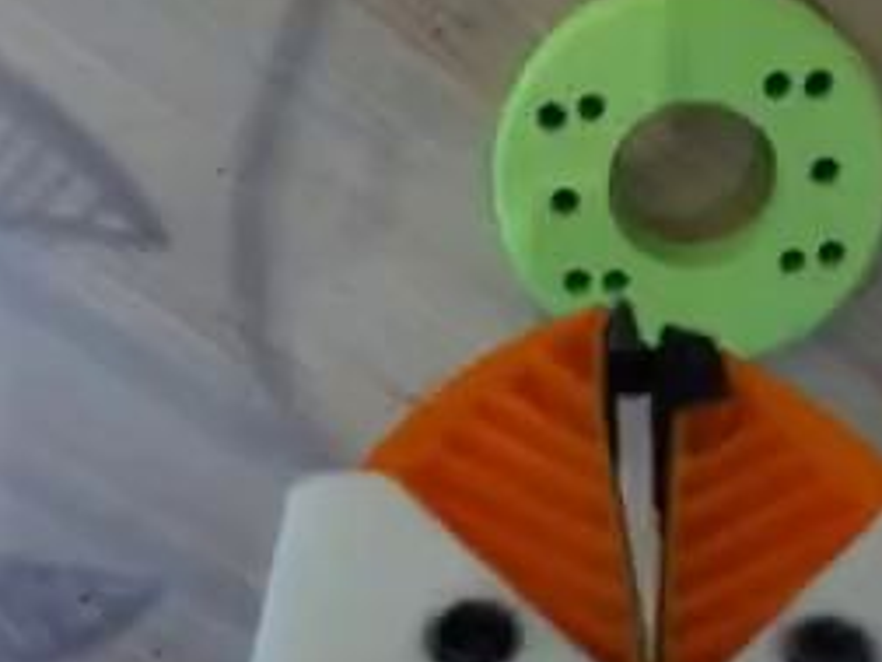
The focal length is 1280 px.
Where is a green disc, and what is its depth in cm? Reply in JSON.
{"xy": [691, 40], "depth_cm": 26.9}
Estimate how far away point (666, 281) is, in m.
0.288
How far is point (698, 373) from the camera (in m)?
0.184
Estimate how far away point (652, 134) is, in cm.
29.3
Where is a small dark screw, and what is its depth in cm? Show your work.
Location: (474, 635)
Opposite edges: (425, 637), (519, 637)
Size in pixels = 519 − 425 = 94 px
True size ≈ 1.0 cm
Depth = focal length × true size / size in pixels = 1280 × 1.0 / 94 = 13.6 cm
